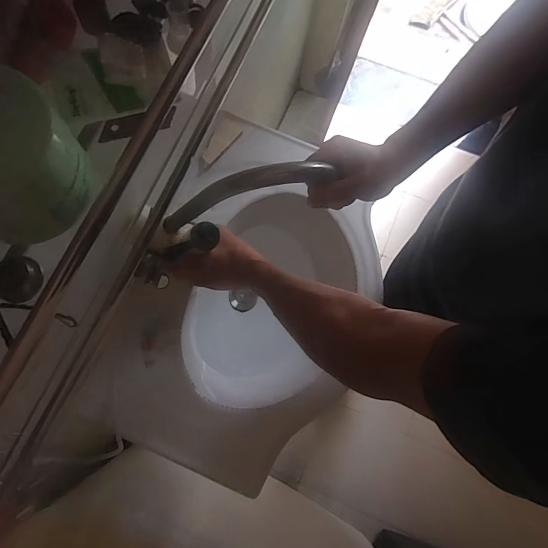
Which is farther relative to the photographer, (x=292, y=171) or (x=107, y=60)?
(x=292, y=171)

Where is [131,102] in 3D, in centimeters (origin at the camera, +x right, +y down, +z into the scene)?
(-10.4, -12.4, 25.4)

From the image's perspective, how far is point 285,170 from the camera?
0.37m

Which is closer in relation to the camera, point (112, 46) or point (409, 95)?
point (112, 46)

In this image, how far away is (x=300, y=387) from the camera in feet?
2.03

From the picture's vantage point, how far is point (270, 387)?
62.1 cm

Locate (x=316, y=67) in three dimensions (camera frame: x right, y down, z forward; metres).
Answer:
(0.169, -0.856, 1.521)

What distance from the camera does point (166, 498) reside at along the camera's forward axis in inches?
22.81

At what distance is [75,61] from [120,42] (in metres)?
0.04

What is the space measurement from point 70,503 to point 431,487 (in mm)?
1173

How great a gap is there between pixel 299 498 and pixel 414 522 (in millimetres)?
460

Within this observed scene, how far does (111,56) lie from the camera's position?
25.2 centimetres

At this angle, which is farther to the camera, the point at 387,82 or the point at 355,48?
the point at 387,82

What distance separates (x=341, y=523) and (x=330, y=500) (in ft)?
0.69

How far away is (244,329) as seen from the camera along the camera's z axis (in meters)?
0.75

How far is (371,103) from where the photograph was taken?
166.4 centimetres

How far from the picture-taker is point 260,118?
158.3 cm

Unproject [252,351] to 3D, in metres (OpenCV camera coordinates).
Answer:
(-0.045, 0.153, 0.703)

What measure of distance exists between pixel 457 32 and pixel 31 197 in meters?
2.03

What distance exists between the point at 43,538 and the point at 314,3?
1515 mm

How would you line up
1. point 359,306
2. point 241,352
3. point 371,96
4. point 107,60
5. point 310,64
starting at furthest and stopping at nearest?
point 371,96
point 310,64
point 241,352
point 359,306
point 107,60

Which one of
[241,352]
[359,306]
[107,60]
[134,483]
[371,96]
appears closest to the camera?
[107,60]

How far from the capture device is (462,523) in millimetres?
1167
